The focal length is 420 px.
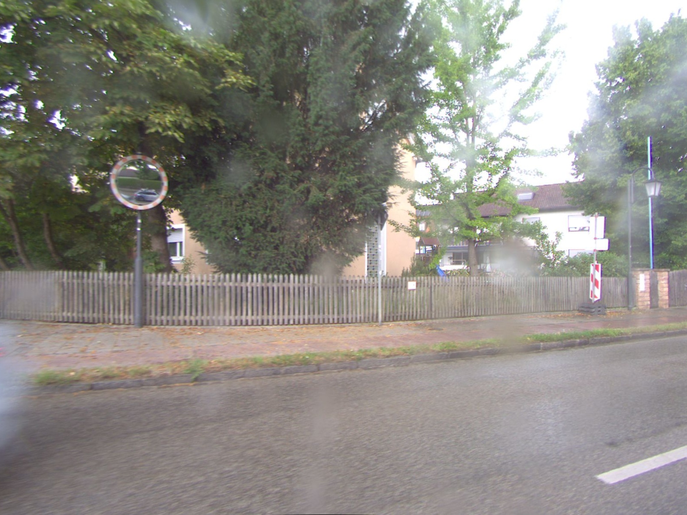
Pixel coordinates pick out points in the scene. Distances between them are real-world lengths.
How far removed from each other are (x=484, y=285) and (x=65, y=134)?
9.78 m

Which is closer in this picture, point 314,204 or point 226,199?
point 226,199

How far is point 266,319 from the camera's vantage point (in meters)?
8.48

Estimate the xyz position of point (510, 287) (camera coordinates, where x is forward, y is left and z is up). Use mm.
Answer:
(11770, -4568, -785)

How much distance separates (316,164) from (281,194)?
7.55 feet

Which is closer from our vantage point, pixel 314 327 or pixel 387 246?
pixel 314 327

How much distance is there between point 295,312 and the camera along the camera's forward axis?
9407mm

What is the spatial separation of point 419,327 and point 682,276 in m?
15.2

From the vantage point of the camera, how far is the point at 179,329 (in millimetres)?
7784

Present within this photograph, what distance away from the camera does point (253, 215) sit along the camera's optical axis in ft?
27.1

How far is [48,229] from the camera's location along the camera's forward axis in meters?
9.97

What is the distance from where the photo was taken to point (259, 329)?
7.92 m

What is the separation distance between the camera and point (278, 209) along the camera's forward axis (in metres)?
8.41

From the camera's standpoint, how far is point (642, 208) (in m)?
18.0

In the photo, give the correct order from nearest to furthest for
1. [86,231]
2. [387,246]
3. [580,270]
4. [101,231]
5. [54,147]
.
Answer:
[54,147] < [86,231] < [101,231] < [580,270] < [387,246]

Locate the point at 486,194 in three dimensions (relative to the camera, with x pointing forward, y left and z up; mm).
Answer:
(12558, -4177, 1783)

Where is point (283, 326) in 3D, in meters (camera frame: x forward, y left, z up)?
(8.34, 1.21, -1.32)

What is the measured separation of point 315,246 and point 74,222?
6737mm

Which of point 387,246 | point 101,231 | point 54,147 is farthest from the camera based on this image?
point 387,246

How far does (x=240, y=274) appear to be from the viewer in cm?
834

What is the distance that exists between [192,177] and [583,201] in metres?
19.9

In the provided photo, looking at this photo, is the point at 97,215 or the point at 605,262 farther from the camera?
the point at 605,262

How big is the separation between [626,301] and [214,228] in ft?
45.9
